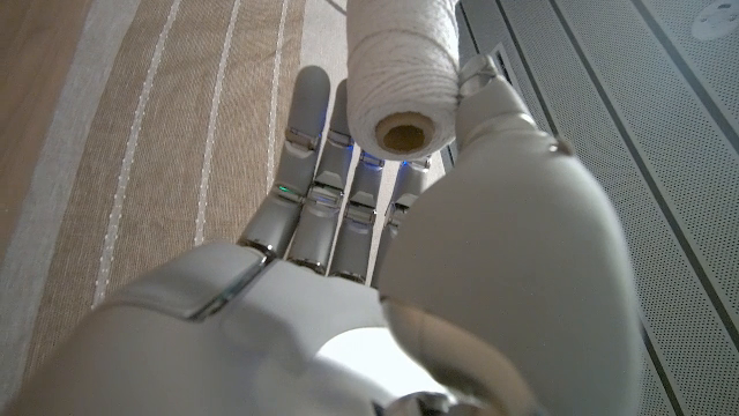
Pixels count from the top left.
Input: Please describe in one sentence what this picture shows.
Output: A grey and white robotic hand holds a spool of white string above a striped beige and white textile, with perforated grey panels to the right.
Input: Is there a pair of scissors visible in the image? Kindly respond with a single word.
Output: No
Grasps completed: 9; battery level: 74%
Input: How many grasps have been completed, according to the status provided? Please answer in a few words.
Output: 9 grasps
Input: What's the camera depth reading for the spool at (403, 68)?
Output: 9.2cm
